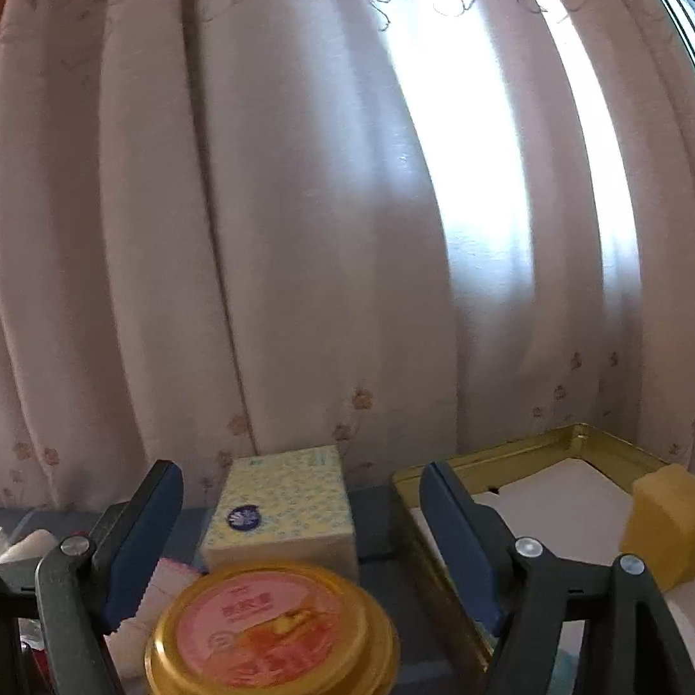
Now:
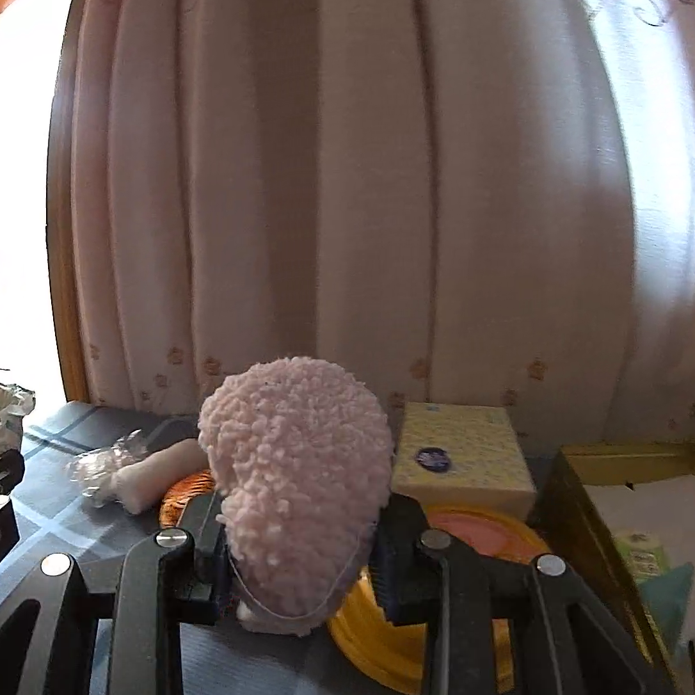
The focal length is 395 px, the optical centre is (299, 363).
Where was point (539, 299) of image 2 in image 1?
[345, 329]
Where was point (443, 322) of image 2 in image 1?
[250, 374]
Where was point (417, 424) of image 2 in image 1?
[235, 482]
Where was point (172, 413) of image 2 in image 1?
[34, 505]
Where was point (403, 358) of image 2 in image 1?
[219, 417]
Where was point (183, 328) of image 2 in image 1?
[21, 422]
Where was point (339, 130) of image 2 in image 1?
[118, 205]
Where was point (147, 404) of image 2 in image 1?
[11, 500]
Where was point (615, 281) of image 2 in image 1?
[427, 290]
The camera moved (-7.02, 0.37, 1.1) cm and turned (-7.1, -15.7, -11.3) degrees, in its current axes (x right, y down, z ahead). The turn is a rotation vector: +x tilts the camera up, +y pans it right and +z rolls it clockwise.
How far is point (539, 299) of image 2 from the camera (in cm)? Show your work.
In image 1: (345, 329)
Lens distortion: too large to triangulate
Estimated depth ≈ 28.1 cm
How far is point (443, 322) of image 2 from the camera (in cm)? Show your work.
In image 1: (250, 374)
Lens distortion: too large to triangulate
Estimated depth ≈ 31.6 cm
